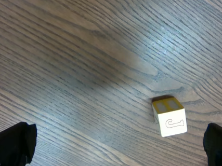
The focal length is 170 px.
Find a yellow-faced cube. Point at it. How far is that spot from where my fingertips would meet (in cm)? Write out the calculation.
Where the fingertips would meet: pixel (112, 132), depth ≈ 9.5 cm
Yellow-faced cube: pixel (169, 116), depth ≈ 18.1 cm
Ahead = object depth - fingertip depth = 18.1 - 9.5 = 8.6 cm
Right of the fingertips ≈ 6.1 cm
Down from the fingertips ≈ 1.3 cm
Straight-line distance = √(ahead² + right² + down²) = √(8.6² + 6.1² + 1.3²) = 10.6 cm
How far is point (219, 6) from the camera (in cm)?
17.9
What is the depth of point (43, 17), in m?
0.18
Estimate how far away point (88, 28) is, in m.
0.18
